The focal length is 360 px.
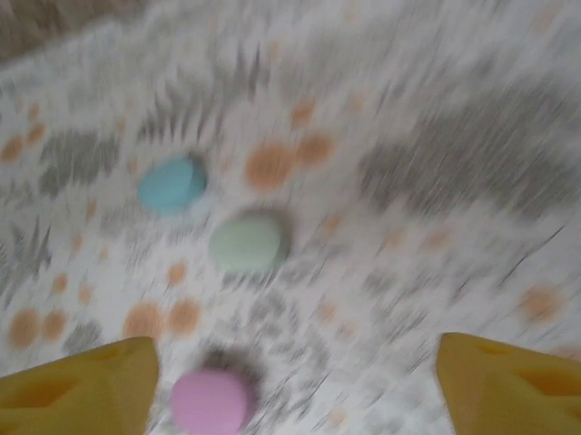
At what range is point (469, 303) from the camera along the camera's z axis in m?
0.22

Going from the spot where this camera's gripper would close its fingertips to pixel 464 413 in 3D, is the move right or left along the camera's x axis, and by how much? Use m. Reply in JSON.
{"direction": "right", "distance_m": 0.039}

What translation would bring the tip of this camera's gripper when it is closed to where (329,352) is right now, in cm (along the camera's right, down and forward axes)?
(2.4, 5.6, 14.7)

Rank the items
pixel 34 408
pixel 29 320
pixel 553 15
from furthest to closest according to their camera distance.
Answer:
pixel 29 320
pixel 553 15
pixel 34 408

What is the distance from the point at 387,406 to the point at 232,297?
13.3 cm

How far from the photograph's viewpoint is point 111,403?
72mm

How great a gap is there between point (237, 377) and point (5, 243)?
13.08 inches

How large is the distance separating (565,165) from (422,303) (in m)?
0.13

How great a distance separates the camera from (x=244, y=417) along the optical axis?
0.743 ft

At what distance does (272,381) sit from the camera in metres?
0.25

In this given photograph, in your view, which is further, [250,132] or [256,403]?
[250,132]

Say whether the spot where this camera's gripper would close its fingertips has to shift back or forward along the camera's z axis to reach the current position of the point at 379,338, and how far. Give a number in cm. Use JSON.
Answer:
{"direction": "forward", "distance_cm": 13.8}

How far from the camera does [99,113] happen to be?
406mm

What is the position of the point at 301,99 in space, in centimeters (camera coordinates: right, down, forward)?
(0.8, -10.4, 31.2)

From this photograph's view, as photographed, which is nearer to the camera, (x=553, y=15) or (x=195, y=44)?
(x=553, y=15)

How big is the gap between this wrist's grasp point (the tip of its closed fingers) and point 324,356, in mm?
160

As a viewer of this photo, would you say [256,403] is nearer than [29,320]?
Yes

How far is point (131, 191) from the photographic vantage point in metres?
0.35

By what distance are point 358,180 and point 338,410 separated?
16.0 centimetres

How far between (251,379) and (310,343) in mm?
51

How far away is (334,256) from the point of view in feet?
0.85

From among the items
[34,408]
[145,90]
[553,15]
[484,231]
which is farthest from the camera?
[145,90]

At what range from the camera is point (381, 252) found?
0.25 meters

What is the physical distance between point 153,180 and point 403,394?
255 mm

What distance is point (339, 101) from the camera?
0.30m

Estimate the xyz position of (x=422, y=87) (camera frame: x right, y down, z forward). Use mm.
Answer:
(101, -102, 275)

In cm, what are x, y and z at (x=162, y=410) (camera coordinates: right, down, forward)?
(-10.1, 14.9, 26.9)
